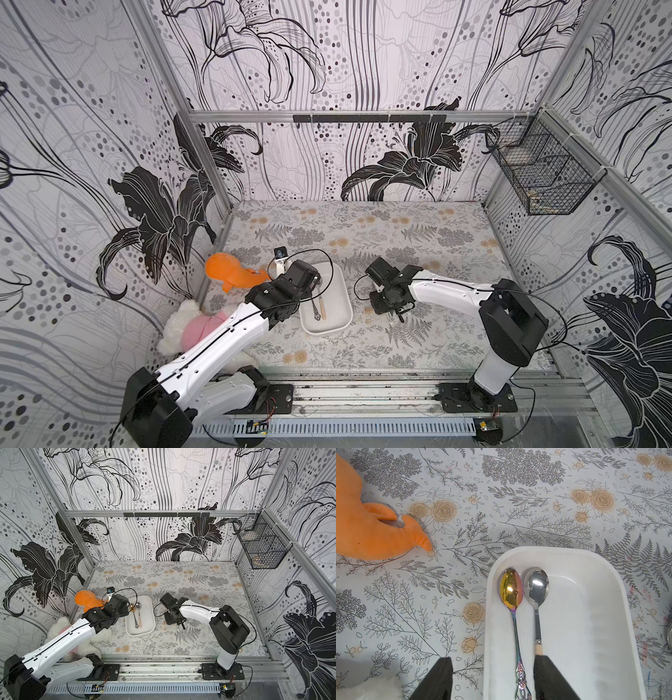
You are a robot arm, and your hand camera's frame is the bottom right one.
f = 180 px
The left/right gap between the gripper fingers and the white storage box at x=593, y=636 measures 14.4 cm to the right.
The gripper's remaining advance to be level with the iridescent gold spoon at x=511, y=590 is 14.4 cm.
Distance from the fingertips to the silver spoon at x=536, y=588: 17.0 cm.
Measured left/right from the fingertips, the iridescent gold spoon at x=511, y=590 sits 2.9 cm to the right.
The white storage box at x=593, y=636 appears at a camera distance of 25.8 cm.
